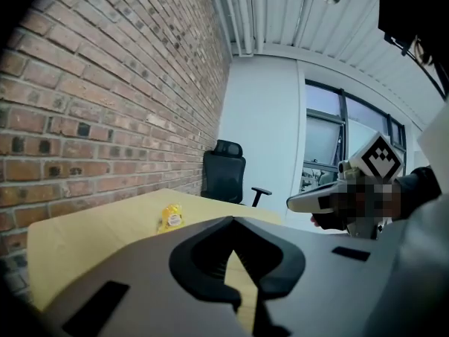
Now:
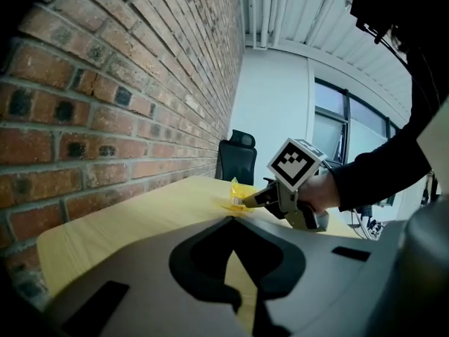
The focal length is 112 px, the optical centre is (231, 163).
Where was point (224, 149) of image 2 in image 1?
[208, 159]
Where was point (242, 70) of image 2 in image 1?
[230, 79]
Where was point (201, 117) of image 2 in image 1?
[171, 132]
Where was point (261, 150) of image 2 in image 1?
[250, 159]
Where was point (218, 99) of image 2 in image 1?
[195, 111]
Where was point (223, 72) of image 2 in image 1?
[199, 84]
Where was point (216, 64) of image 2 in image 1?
[187, 78]
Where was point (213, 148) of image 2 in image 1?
[194, 160]
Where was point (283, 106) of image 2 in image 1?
[272, 112]
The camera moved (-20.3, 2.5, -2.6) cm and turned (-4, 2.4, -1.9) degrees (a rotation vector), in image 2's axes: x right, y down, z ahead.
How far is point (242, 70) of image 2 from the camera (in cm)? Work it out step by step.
In image 1: (230, 79)
Lens distortion: too large to triangulate
Estimated depth ≈ 140.0 cm
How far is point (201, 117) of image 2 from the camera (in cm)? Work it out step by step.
In image 1: (171, 132)
Lens distortion: too large to triangulate
Estimated depth ≈ 60.2 cm
